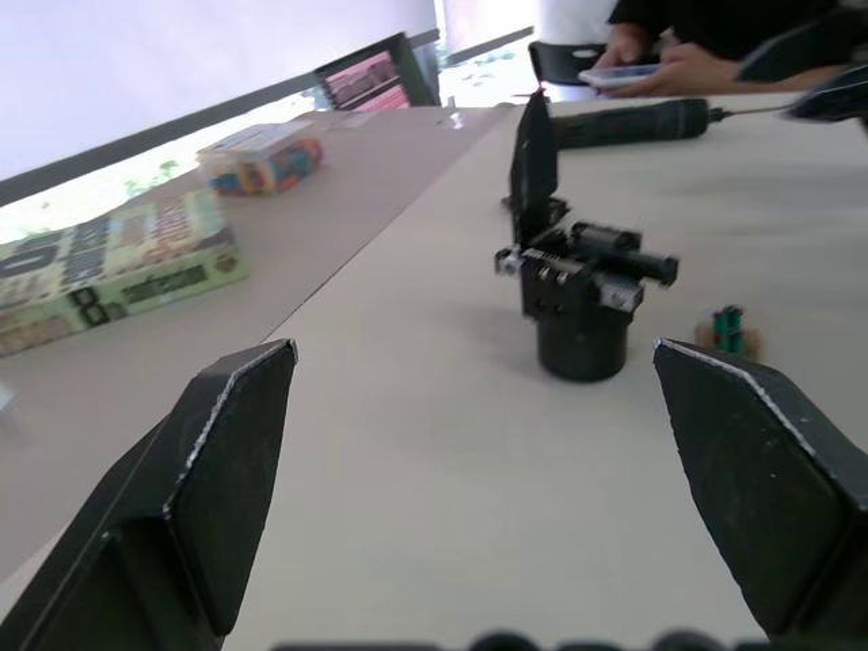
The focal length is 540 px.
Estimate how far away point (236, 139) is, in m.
0.623
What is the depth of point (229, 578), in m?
0.071
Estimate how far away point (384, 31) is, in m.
1.270
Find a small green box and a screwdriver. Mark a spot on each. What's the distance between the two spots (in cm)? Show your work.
Small green box: at (130, 261), depth: about 42.5 cm
Screwdriver: at (676, 118), depth: about 55.7 cm
Difference across the image: about 51.9 cm
Depth difference = 55.7 - 42.5 = 13.2 cm
Distance = sqrt(difference across the image^2 + depth difference^2) = sqrt(51.9^2 + 13.2^2) = 53.6 cm
